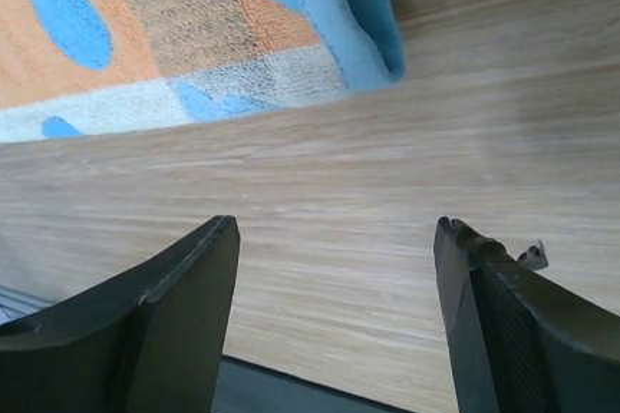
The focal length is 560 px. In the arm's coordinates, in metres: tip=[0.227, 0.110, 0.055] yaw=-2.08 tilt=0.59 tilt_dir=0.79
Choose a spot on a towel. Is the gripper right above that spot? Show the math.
Towel: pixel (48, 15)
Going straight down, the gripper lands at: (411, 137)
Gap right in the picture: about -0.174 m
Gap up in the picture: about -0.003 m
Picture right, in the arm's axes = (cos(yaw), sin(yaw)) = (cos(-2.08), sin(-2.08)) = (-0.487, -0.873)
Picture up, in the arm's axes = (-sin(yaw), cos(yaw)) = (0.873, -0.487)
Move = gap right * picture right + gap up * picture up = -0.174 * (-0.487, -0.873) + (-0.003) * (0.873, -0.487) = (0.082, 0.153) m
Goal = tip + move = (0.227, 0.110) + (0.082, 0.153) = (0.309, 0.263) m
Length of the move = sqrt(0.082^2 + 0.153^2) = 0.174 m
Lined up (within 0.02 m)? 0.174 >= 0.02, so no
